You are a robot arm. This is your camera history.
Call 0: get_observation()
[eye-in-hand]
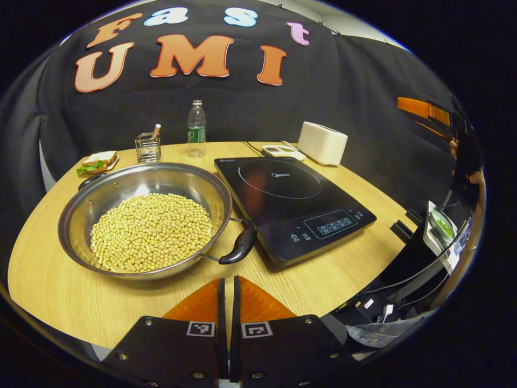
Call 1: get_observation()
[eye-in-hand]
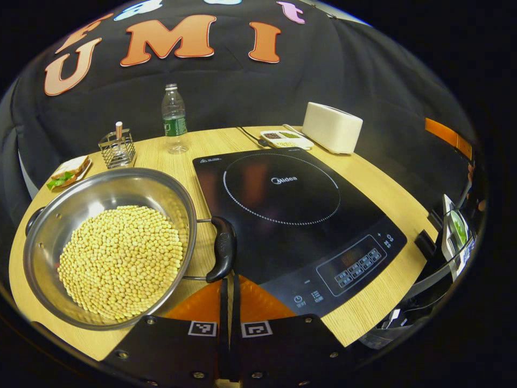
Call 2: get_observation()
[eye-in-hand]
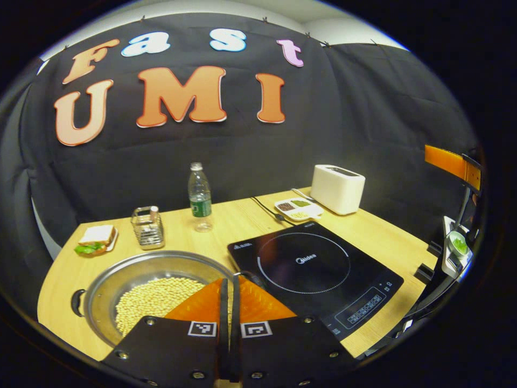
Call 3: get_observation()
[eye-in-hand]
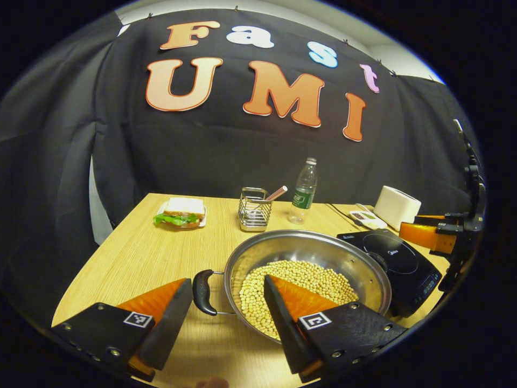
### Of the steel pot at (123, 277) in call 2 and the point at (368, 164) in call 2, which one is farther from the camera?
That's the point at (368, 164) in call 2.

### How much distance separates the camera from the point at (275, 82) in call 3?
It's about 60.1 cm away.

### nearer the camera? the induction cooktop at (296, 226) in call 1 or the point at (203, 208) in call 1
It looks like the induction cooktop at (296, 226) in call 1 is nearer.

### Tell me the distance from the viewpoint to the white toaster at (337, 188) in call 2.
Around 57.4 cm.

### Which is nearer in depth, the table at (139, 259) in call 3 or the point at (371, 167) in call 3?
The table at (139, 259) in call 3.

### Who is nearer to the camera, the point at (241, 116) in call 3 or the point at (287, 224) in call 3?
Pretty sure it's the point at (287, 224) in call 3.

